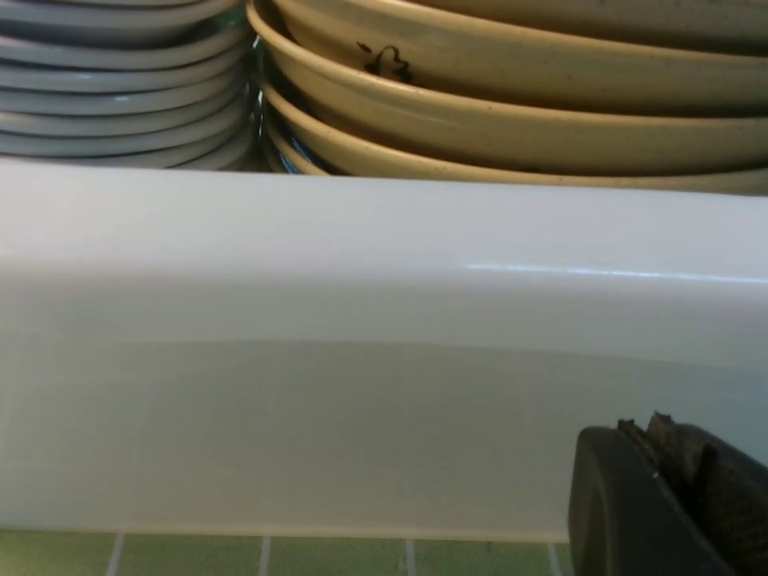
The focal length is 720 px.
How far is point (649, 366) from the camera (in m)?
0.156
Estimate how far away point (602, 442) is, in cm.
10.7
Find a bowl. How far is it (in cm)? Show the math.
Location: (444, 50)
Opposite edges: (567, 109), (576, 35)
Apparent size = sqrt((576 - 567)^2 + (109 - 35)^2) = 75 px
Real size: about 1.9 cm
Depth = focal length * real size / apparent size = 720 * 1.9 / 75 = 18.2 cm
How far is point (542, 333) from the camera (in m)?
0.147
